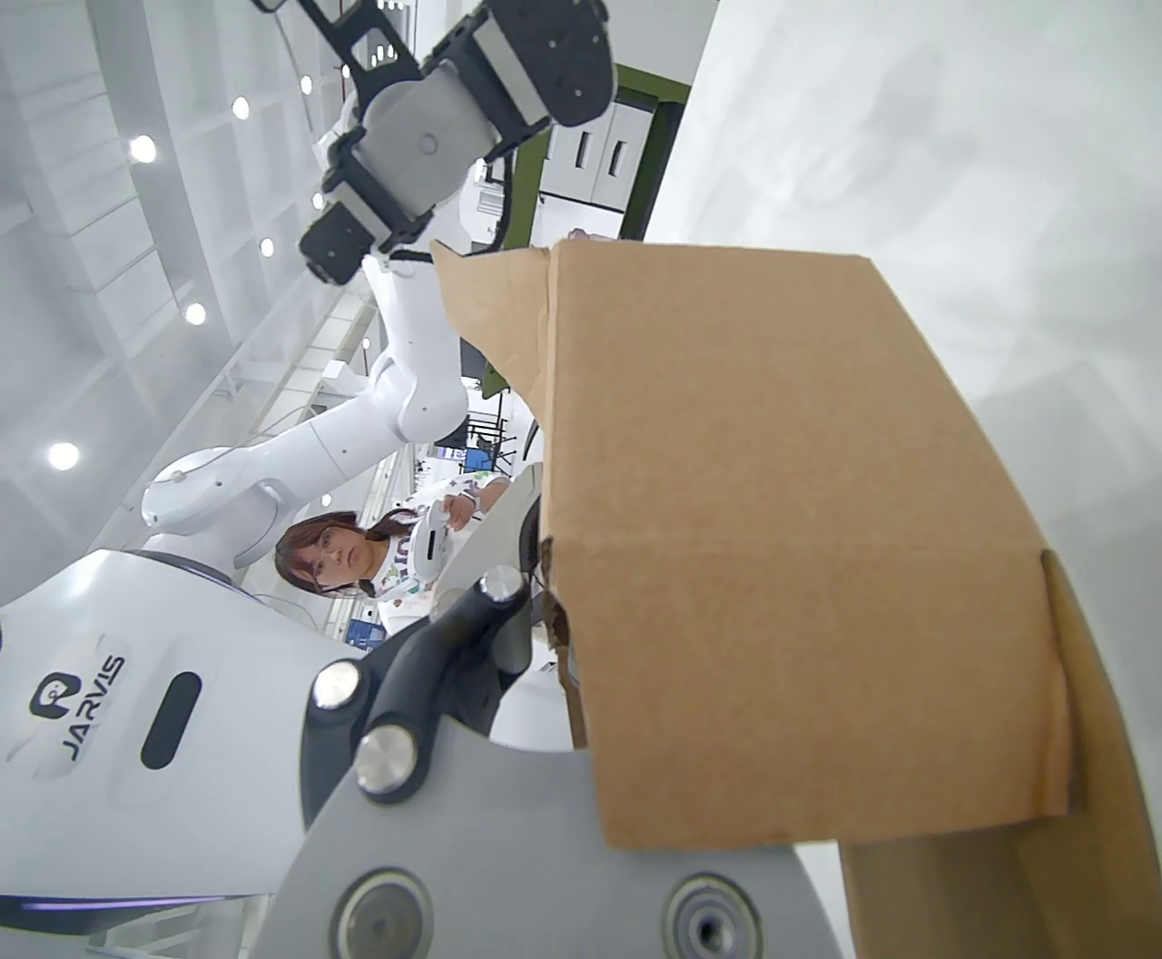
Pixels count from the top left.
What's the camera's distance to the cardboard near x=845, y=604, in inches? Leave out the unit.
2.4

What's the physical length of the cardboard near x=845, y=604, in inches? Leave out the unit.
4.6

